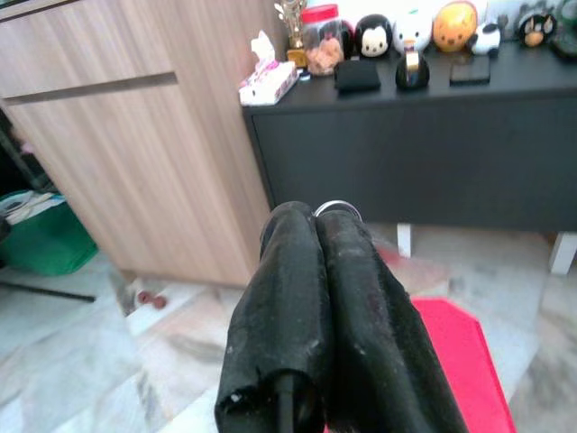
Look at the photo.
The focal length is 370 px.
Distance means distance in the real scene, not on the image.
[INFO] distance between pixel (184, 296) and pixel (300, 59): 780 millimetres.
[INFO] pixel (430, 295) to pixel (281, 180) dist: 491 millimetres.
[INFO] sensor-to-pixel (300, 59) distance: 975 millimetres.
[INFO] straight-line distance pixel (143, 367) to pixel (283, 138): 703 millimetres.
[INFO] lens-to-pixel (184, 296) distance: 1128 millimetres.
